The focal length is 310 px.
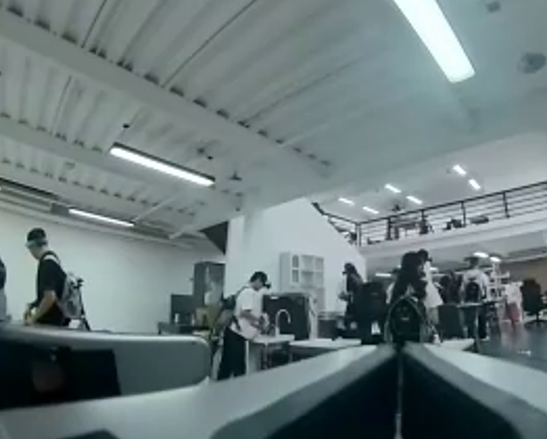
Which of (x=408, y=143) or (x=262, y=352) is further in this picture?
(x=262, y=352)

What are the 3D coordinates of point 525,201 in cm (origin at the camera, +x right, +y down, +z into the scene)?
(366.8, -21.4, 364.9)

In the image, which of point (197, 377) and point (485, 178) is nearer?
point (197, 377)

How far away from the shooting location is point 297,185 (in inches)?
161.82

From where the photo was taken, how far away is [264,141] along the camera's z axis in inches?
129.79

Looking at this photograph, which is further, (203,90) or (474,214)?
(474,214)

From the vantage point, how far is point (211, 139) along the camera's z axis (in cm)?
345.8

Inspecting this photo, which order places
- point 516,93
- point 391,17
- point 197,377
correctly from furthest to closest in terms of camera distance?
point 516,93
point 391,17
point 197,377

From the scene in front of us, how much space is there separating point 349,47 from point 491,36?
100.5 cm

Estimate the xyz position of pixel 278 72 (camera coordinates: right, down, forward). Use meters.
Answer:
(-0.010, -1.112, 2.325)

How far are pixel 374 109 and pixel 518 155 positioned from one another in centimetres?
285.8

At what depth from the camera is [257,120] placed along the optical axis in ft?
9.89

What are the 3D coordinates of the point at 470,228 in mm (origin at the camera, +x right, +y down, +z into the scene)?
(3038, 199, 4271)

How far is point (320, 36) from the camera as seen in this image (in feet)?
6.28

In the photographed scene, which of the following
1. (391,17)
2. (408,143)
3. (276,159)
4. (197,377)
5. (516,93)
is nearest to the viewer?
(197,377)

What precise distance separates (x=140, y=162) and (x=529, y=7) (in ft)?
11.89

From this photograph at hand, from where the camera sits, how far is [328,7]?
65.85 inches

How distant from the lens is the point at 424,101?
7.816ft

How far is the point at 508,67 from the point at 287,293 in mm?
3760

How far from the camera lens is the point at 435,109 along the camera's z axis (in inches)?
96.84

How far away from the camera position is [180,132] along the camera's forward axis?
3389 mm

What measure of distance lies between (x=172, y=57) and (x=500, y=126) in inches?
110.17

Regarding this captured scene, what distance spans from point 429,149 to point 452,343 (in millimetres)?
1877
